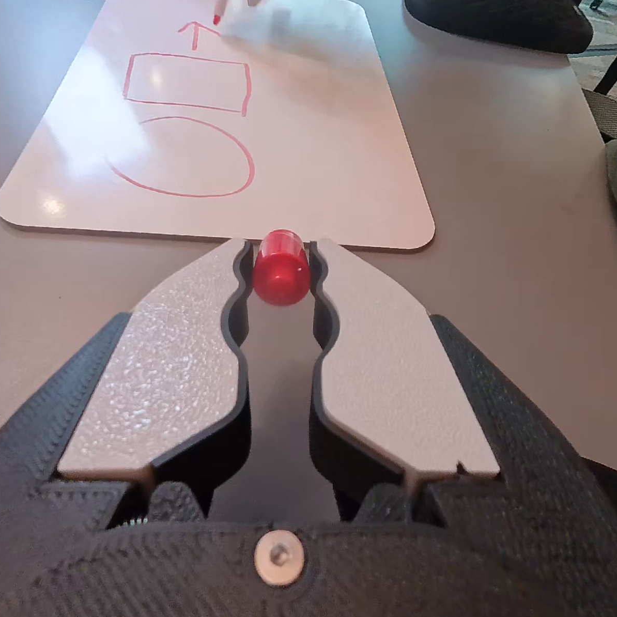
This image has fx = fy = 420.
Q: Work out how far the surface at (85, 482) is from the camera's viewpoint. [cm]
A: 6.3 centimeters
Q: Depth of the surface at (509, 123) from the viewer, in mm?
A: 312 millimeters
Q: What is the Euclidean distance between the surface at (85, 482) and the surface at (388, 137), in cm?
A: 27.2 centimeters
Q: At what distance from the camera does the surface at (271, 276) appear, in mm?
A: 120 millimeters
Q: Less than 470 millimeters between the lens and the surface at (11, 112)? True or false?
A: true
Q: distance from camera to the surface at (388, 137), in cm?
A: 27.6 centimeters
